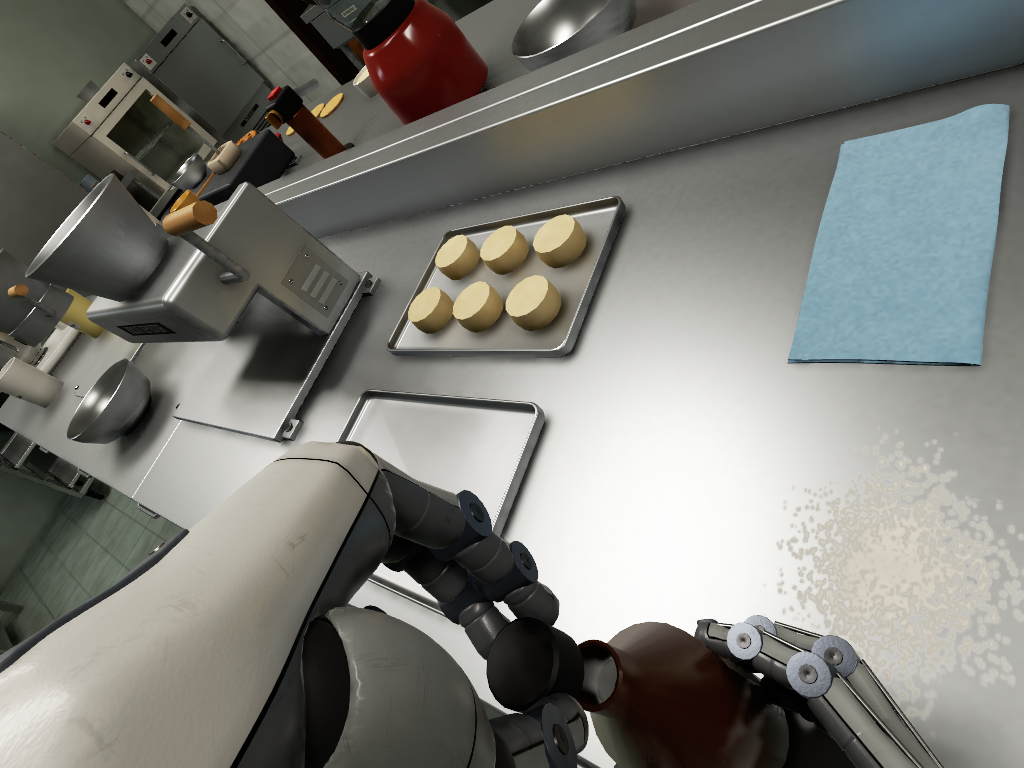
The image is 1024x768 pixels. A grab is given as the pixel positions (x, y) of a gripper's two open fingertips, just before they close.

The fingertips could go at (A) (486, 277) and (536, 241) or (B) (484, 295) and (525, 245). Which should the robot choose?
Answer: A

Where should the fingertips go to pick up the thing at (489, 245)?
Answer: [[487, 279], [535, 235]]

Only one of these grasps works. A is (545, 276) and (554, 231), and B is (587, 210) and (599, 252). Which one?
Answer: A

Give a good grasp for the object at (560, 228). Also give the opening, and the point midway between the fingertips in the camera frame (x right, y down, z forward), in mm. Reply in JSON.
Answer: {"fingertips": [[537, 270], [593, 224]], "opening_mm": 71, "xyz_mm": [53, -136, 578]}

